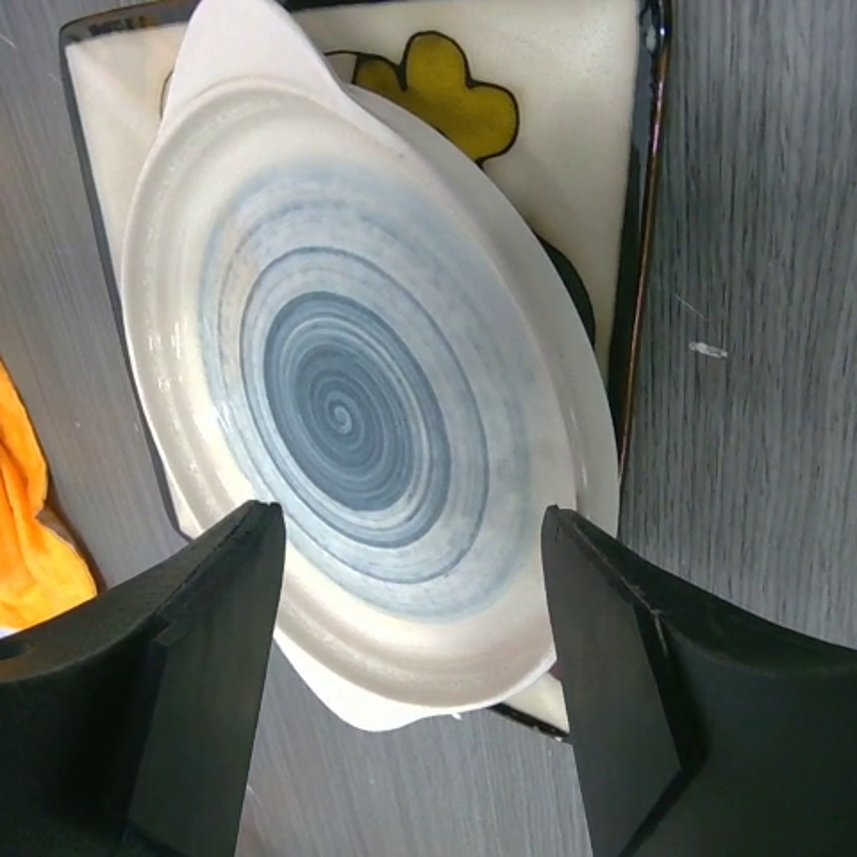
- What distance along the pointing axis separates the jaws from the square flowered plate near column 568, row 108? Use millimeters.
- 66 millimetres
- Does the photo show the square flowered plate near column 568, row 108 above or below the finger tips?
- above
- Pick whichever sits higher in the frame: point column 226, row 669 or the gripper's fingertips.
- the gripper's fingertips
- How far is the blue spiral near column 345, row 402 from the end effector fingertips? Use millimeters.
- 69 millimetres
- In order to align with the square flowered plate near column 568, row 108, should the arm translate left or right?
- right
